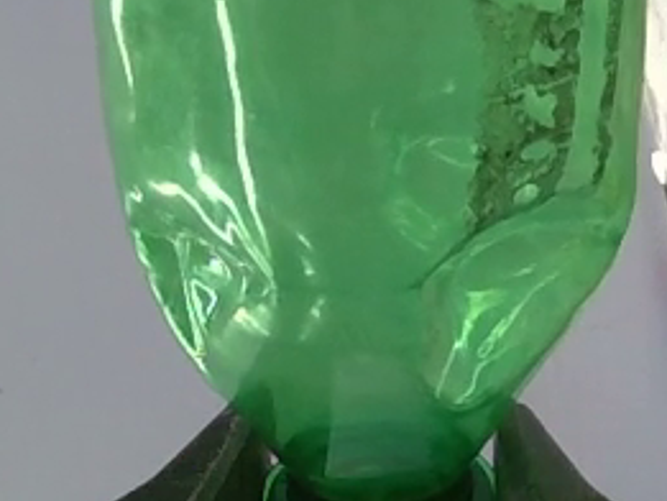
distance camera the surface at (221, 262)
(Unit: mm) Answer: 103 millimeters
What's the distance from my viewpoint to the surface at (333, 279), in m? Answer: 0.099 meters
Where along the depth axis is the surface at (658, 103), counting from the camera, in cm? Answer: 69.7 centimeters
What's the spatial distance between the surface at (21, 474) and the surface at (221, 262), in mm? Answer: 653 millimeters
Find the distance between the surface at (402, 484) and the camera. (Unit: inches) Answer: 4.5 inches
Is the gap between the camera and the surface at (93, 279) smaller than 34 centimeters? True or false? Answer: false
